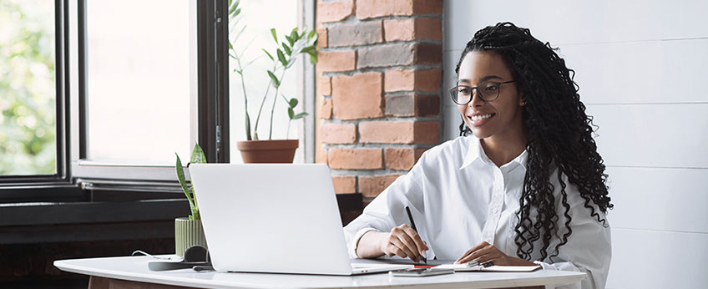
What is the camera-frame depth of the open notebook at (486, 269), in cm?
273.0
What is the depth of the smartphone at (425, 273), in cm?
264.7
